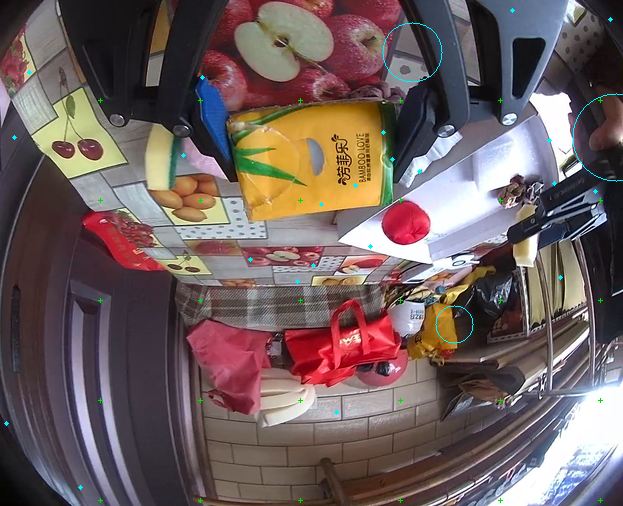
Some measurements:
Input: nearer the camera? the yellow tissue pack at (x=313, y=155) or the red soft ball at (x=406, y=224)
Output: yellow tissue pack
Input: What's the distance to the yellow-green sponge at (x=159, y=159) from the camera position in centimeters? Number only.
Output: 16.6
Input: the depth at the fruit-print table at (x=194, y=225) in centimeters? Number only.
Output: 35.5
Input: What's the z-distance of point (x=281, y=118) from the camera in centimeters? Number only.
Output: 8.4
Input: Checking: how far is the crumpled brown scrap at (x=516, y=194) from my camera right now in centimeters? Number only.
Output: 24.4
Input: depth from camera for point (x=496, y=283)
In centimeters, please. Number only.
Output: 87.8
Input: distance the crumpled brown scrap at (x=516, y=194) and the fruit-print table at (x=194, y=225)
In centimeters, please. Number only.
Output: 49.2
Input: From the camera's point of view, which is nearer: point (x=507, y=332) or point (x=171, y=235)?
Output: point (x=171, y=235)
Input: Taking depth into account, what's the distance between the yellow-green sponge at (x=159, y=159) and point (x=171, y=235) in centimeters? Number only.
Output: 25.1
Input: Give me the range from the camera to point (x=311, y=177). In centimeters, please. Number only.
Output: 9.9
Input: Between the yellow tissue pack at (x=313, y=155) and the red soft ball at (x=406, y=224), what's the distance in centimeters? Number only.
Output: 23.5
